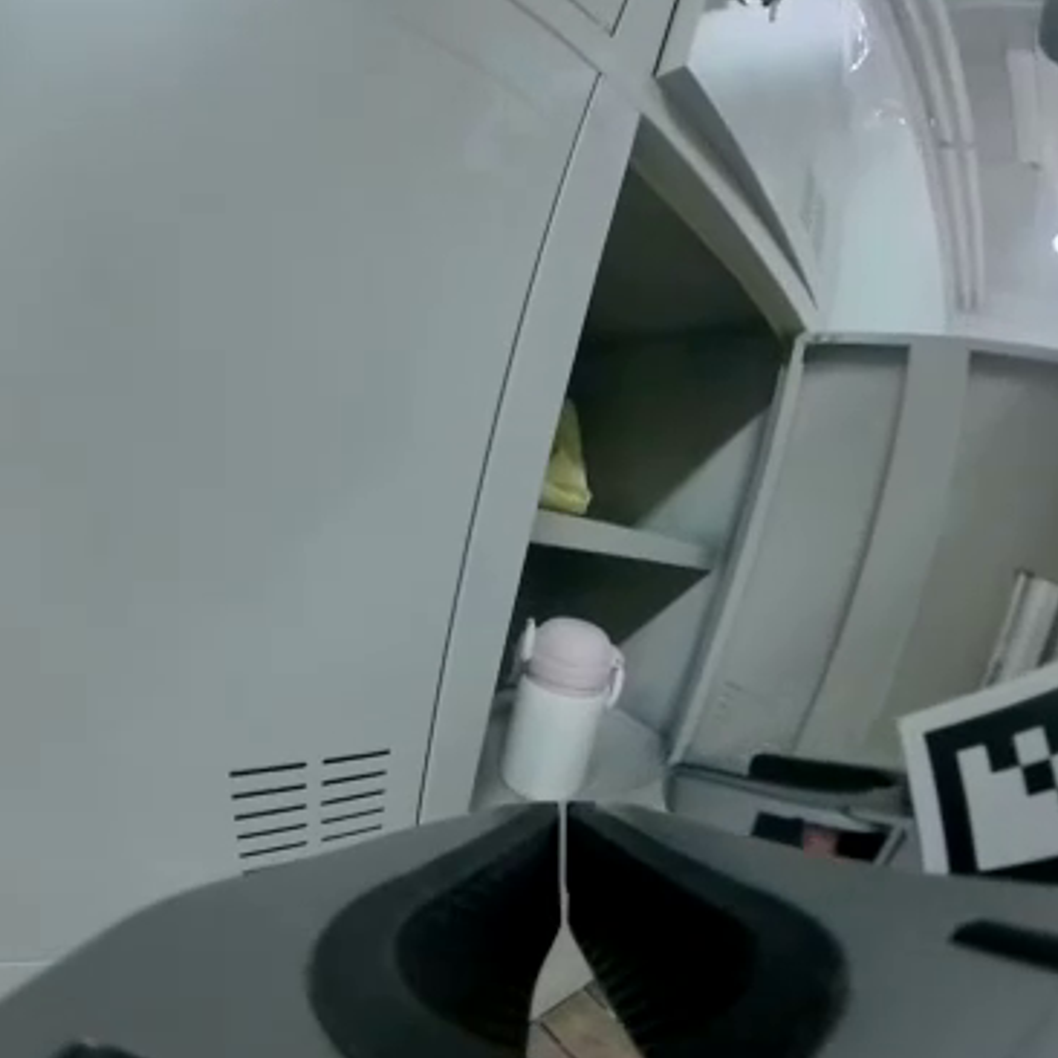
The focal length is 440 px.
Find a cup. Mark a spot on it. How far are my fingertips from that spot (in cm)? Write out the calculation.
Where the fingertips would meet: pixel (585, 786), depth ≈ 11.0 cm
Cup: pixel (556, 712), depth ≈ 29.5 cm
Forward = object depth - fingertip depth = 29.5 - 11.0 = 18.5 cm
Right of the fingertips ≈ -0.7 cm
Down from the fingertips ≈ 3.5 cm
Total distance = √(forward² + right² + down²) = √(18.5² + (-0.7)² + 3.5²) = 18.8 cm
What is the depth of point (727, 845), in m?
0.078
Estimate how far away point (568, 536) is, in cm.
27.6
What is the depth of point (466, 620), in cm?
17.8
